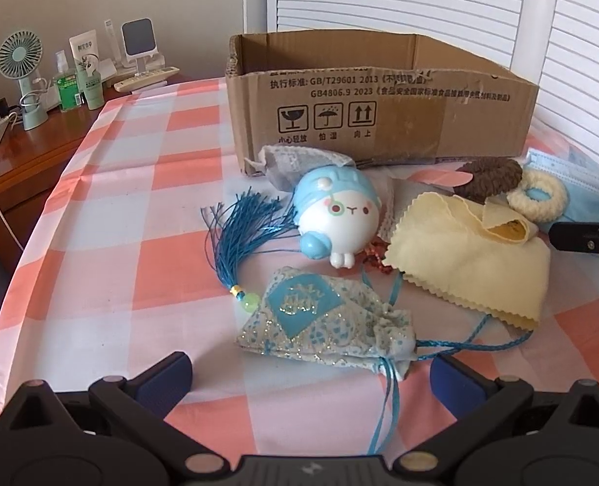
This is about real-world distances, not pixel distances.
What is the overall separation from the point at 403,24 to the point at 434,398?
699 mm

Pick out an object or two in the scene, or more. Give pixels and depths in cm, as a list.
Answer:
- pouch (326, 328): 14.2 cm

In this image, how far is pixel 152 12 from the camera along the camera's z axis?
2.504 feet

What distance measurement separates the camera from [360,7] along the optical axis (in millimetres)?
666

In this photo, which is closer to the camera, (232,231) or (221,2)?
(232,231)

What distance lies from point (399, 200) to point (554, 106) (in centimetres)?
40.6

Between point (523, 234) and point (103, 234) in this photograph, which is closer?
point (523, 234)

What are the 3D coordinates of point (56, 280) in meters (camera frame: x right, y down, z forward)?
(-0.150, 0.020, 0.188)

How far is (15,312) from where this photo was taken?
0.548 feet

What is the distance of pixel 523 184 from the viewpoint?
20.8 centimetres

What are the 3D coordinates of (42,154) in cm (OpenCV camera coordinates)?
(-40.6, -14.7, 46.2)

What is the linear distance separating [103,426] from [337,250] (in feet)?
0.438

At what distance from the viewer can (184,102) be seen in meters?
0.402

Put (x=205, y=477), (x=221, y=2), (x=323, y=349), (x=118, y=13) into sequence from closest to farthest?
(x=205, y=477) < (x=323, y=349) < (x=118, y=13) < (x=221, y=2)

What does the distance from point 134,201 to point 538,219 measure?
0.278 meters

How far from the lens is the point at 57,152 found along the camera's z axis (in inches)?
18.56

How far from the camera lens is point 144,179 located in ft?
0.878

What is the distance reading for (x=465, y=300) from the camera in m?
0.168
